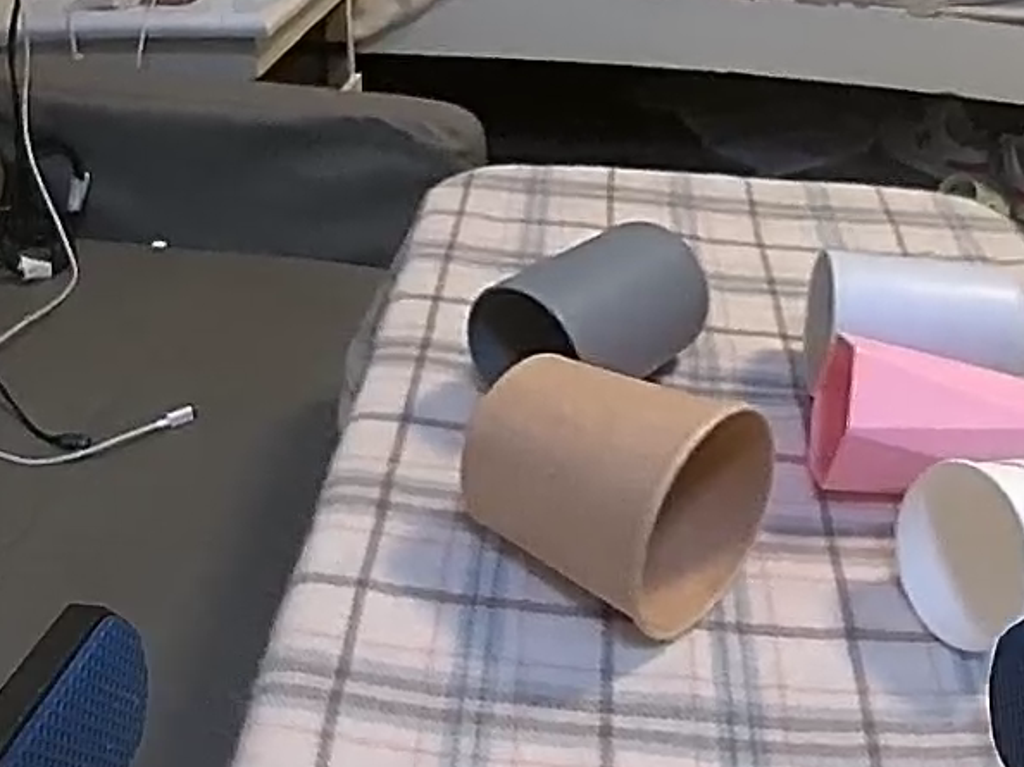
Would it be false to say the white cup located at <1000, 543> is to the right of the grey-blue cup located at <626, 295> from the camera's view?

No.

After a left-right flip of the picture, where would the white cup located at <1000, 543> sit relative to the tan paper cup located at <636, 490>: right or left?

Left.

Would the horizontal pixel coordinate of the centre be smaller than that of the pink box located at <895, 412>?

Yes.

